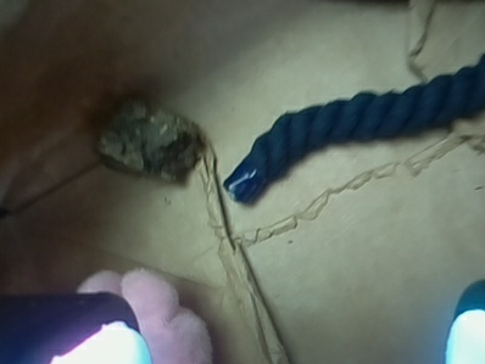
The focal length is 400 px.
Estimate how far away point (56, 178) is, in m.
0.173
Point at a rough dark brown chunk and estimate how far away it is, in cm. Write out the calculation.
Pixel: (150, 136)
Edge pixels: (106, 127), (199, 158)
Size in pixels = sqrt((199 - 106)**2 + (158 - 127)**2) = 98 px
Actual size ~ 3.8 cm
Distance from the camera = focal length * actual size / size in pixels = 400 * 3.8 / 98 = 15.5 cm
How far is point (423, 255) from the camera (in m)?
0.155
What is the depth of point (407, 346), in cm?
15.0
